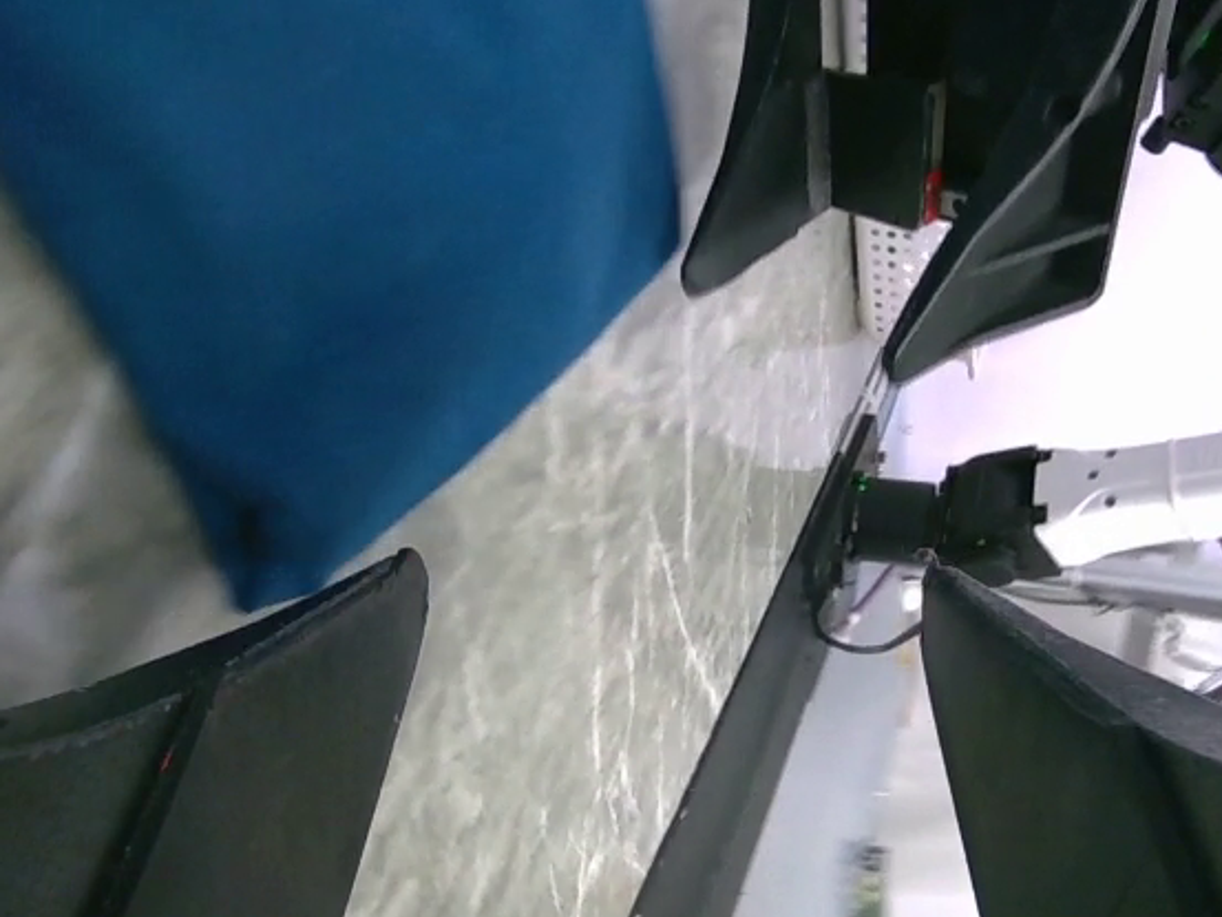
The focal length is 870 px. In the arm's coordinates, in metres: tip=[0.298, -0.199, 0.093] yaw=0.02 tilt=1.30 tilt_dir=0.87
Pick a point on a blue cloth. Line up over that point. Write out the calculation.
Blue cloth: pixel (345, 186)
Going straight down, the gripper lands at: (339, 550)
Gap right in the image ≈ -0.001 m
Gap up in the image ≈ 0.073 m
Image right, in the arm's axes = (cos(yaw), sin(yaw)) = (cos(0.02), sin(0.02)) = (1.000, 0.020)
Image up, in the arm's axes = (-sin(yaw), cos(yaw)) = (-0.020, 1.000)
Move = gap right × image right + gap up × image up = -0.001 × (1.000, 0.020) + 0.073 × (-0.020, 1.000) = (-0.002, 0.073) m
Target = tip + move = (0.298, -0.199) + (-0.002, 0.073) = (0.296, -0.126) m
Length of the move = √((-0.002)² + 0.073²) = 0.073 m
Lined up before moving (within 0.02 m)? 0.073 ≥ 0.02, so no
